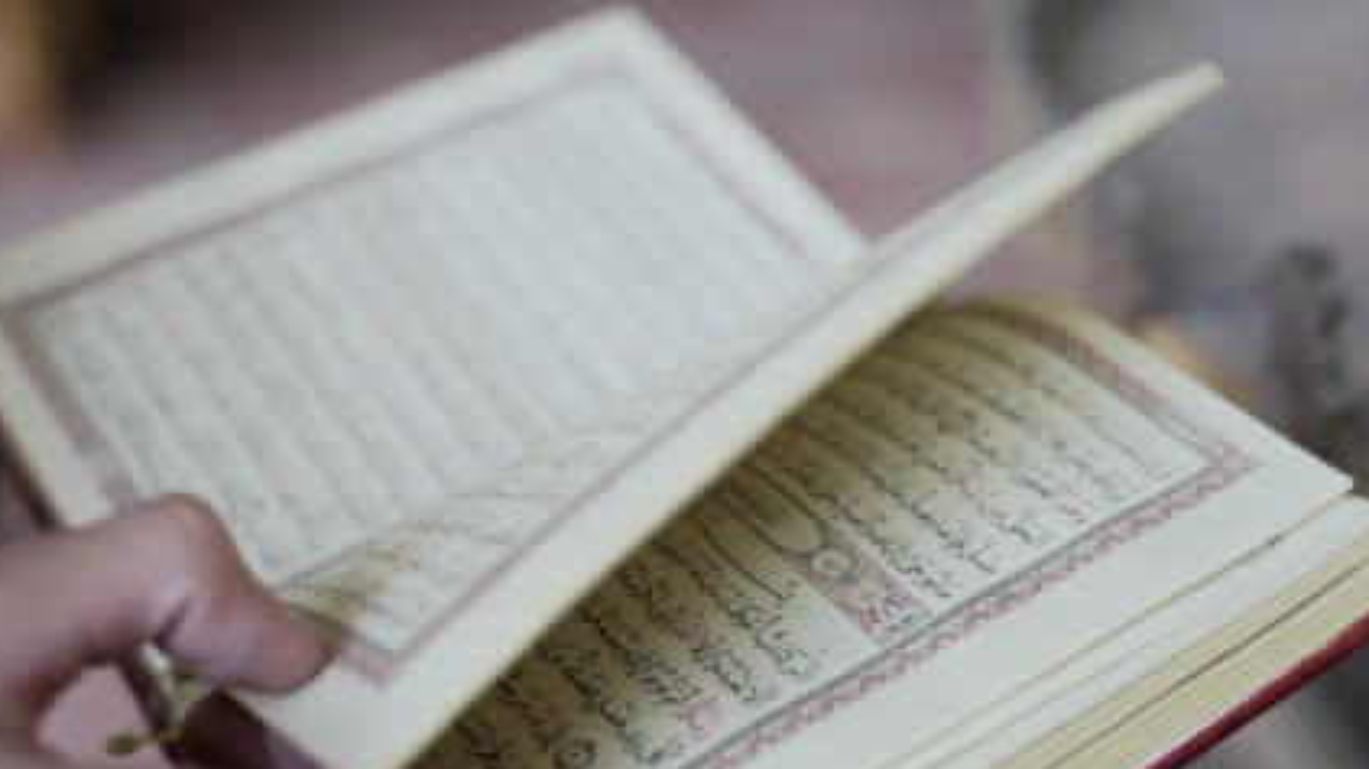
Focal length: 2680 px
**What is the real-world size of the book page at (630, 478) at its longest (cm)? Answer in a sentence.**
I make the book page at (630, 478) about 18.5 cm.

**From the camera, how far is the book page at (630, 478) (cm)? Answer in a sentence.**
The camera is 42.8 cm from the book page at (630, 478).

